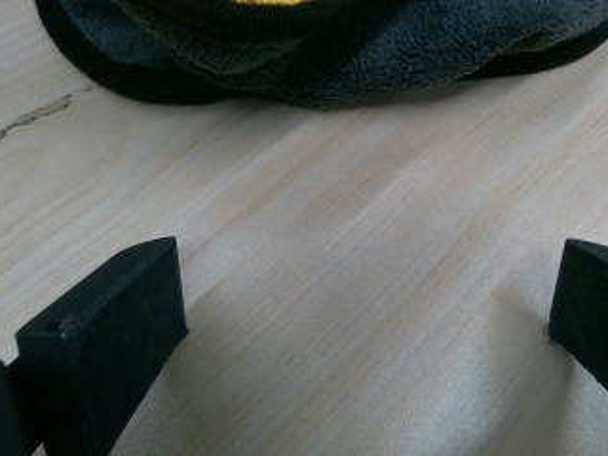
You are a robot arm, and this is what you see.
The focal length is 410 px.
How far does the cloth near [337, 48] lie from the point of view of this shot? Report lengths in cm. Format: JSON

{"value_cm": 11.9}

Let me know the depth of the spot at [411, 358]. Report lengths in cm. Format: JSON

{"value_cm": 9.6}

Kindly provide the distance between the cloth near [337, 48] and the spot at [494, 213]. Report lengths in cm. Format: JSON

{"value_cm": 6.5}

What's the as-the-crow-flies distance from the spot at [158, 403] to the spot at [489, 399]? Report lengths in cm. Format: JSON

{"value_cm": 7.5}

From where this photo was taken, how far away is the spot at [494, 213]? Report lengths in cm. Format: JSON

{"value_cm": 11.2}

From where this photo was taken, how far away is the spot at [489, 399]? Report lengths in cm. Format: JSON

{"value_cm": 9.0}

